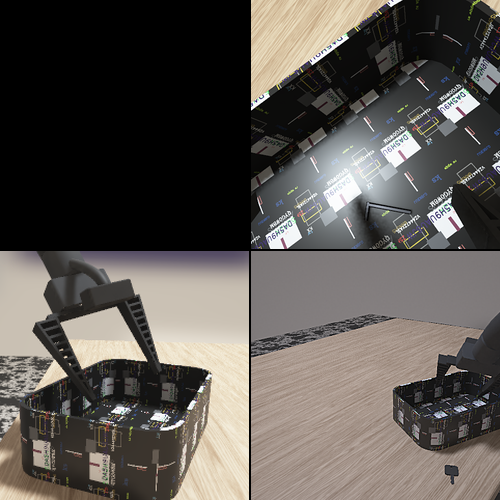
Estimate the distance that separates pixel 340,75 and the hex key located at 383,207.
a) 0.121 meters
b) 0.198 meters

a

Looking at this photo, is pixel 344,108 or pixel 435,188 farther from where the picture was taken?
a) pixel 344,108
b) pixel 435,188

a

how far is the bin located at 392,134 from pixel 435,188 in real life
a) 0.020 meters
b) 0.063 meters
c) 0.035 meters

b

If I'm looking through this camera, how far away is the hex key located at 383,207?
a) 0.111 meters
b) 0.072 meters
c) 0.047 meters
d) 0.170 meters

d

